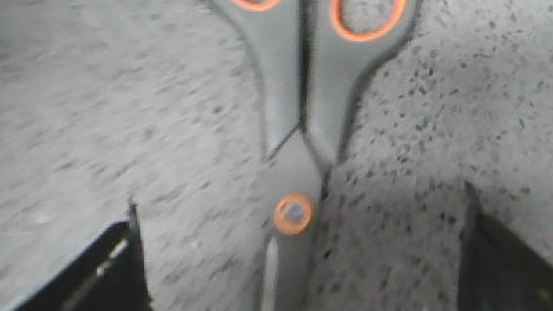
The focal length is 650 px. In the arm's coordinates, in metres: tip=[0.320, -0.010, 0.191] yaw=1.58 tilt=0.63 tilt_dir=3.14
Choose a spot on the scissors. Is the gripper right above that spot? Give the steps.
Scissors: at (303, 22)
Spot straight below the gripper: (305, 266)
Gap right in the image ≈ 0.001 m
Gap up in the image ≈ 0.074 m
Image right, in the arm's axes = (cos(yaw), sin(yaw)) = (cos(1.58), sin(1.58)) = (-0.009, 1.000)
Image up, in the arm's axes = (-sin(yaw), cos(yaw)) = (-1.000, -0.009)
Move = gap right · image right + gap up · image up = 0.001 · (-0.009, 1.000) + 0.074 · (-1.000, -0.009) = (-0.074, 0.000) m
New position = tip + move = (0.320, -0.010) + (-0.074, 0.000) = (0.246, -0.010) m
Distance to move = √((-0.074)² + 0.000²) = 0.074 m
Lined up (within 0.02 m)? 0.074 ≥ 0.02, so no
